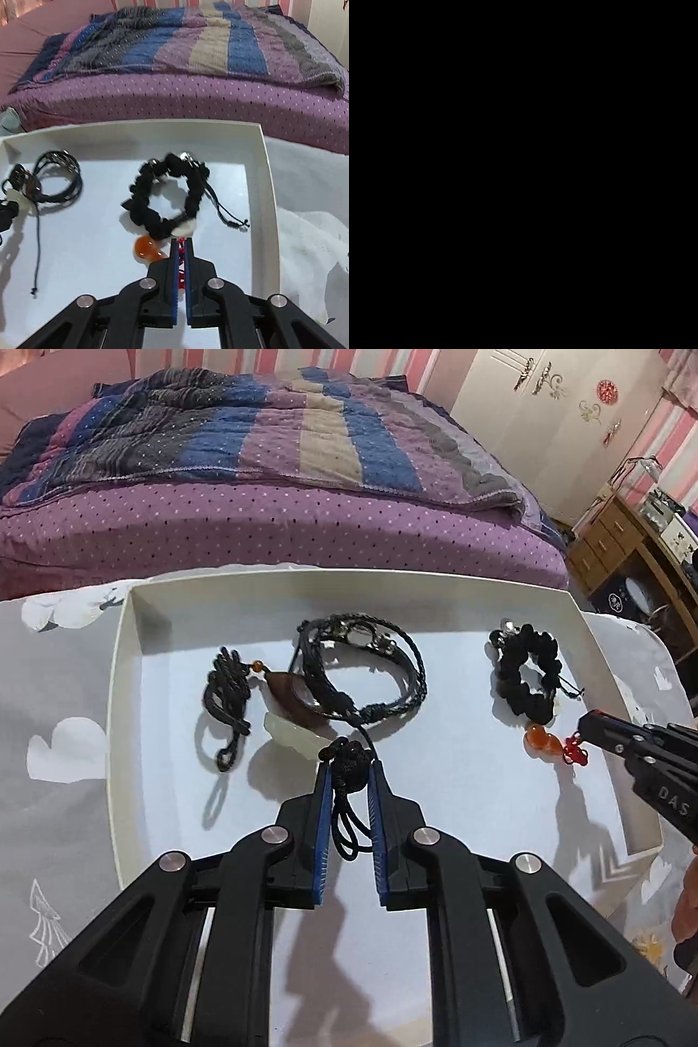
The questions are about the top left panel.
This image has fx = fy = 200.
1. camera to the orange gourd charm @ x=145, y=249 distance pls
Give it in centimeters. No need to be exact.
15
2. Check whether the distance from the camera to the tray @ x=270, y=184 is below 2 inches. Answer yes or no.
no
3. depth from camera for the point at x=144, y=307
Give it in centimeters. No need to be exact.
6
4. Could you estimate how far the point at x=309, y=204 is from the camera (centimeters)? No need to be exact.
16
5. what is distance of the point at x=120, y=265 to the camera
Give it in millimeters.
149
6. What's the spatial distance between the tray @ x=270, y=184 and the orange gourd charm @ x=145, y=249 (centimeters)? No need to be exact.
11
